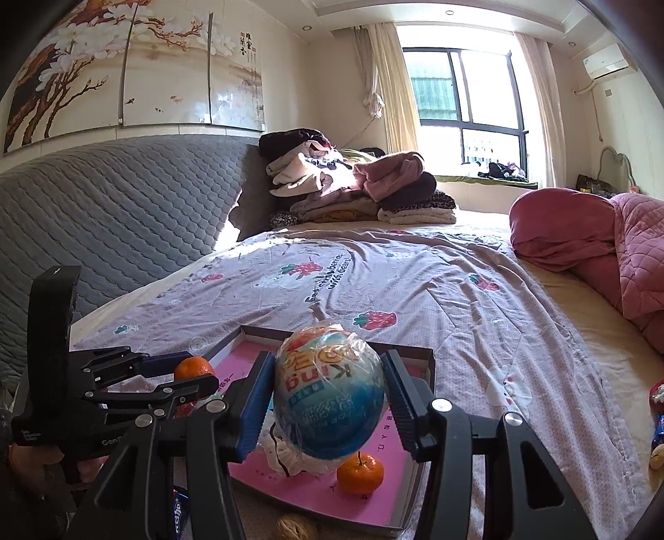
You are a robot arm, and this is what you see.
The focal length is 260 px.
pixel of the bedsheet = [373, 290]
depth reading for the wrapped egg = 9 centimeters.
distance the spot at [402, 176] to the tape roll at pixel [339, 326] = No tape roll in this image.
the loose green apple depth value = Loose green apple not visible.
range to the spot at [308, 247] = 83 centimeters.
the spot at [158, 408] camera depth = 13 centimeters.
